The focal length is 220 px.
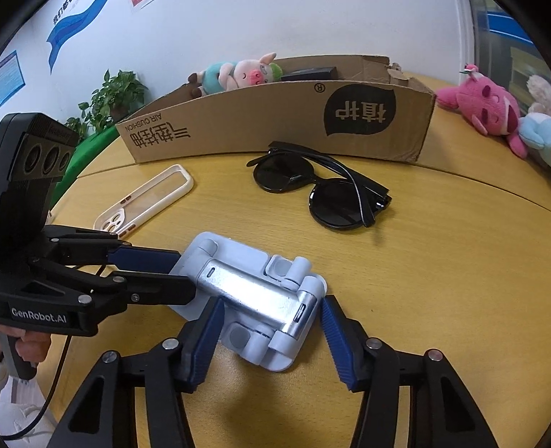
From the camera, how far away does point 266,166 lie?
0.23 m

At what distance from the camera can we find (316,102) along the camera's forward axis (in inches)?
7.36

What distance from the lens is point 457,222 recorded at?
0.16 metres

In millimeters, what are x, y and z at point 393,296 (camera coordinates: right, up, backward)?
(83, -49, -132)

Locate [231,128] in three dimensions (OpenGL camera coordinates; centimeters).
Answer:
(-5.2, 11.4, -24.1)

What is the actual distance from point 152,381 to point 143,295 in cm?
6.7

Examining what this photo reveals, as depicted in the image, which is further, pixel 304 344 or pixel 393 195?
pixel 393 195

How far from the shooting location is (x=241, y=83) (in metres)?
0.42

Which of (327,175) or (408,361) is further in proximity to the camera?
(327,175)

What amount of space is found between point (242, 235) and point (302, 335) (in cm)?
10.4

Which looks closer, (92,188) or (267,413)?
(267,413)

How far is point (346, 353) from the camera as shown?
0.07 meters

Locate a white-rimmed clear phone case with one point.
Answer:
(145, 200)

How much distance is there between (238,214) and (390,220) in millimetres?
140

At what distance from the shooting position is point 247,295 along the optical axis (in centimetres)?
12.9

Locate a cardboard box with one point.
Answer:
(278, 119)

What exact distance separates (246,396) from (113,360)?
87 mm

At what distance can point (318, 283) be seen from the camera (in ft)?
0.42

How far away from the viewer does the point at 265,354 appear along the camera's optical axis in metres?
0.11
